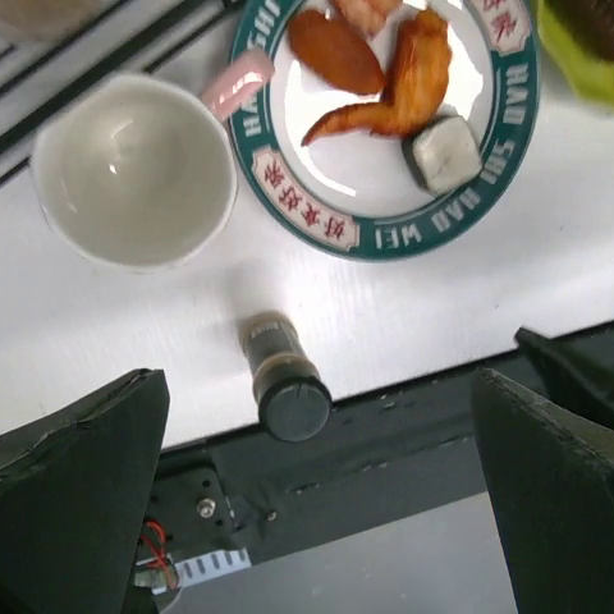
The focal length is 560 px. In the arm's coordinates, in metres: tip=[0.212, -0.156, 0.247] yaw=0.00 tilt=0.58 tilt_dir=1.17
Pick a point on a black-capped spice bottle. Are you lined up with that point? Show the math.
Black-capped spice bottle: pixel (293, 399)
Going straight down, the gripper lands at: (233, 222)
Gap right in the picture ≈ 0.018 m
Gap up in the picture ≈ -0.076 m
Picture right, in the arm's axes = (cos(yaw), sin(yaw)) = (cos(0.00), sin(0.00)) = (1.000, 0.000)
Picture up, in the arm's axes = (-sin(yaw), cos(yaw)) = (0.000, 1.000)
Move = gap right × picture right + gap up × picture up = 0.018 × (1.000, 0.000) + (-0.076) × (0.000, 1.000) = (0.018, -0.076) m
New position = tip + move = (0.212, -0.156) + (0.018, -0.076) = (0.230, -0.232) m
Length of the move = √(0.018² + (-0.076)²) = 0.078 m
Lined up (within 0.02 m)? 0.078 ≥ 0.02, so no
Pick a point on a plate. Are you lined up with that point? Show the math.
Plate: pixel (335, 188)
Going straight down, the gripper lands at: (233, 222)
Gap right in the picture ≈ 0.066 m
Gap up in the picture ≈ 0.021 m
Picture right, in the arm's axes = (cos(yaw), sin(yaw)) = (cos(0.00), sin(0.00)) = (1.000, 0.000)
Picture up, in the arm's axes = (-sin(yaw), cos(yaw)) = (0.000, 1.000)
Move = gap right × picture right + gap up × picture up = 0.066 × (1.000, 0.000) + 0.021 × (0.000, 1.000) = (0.066, 0.021) m
New position = tip + move = (0.212, -0.156) + (0.066, 0.021) = (0.278, -0.135) m
Length of the move = √(0.066² + 0.021²) = 0.069 m
Lined up (within 0.02 m)? 0.069 ≥ 0.02, so no
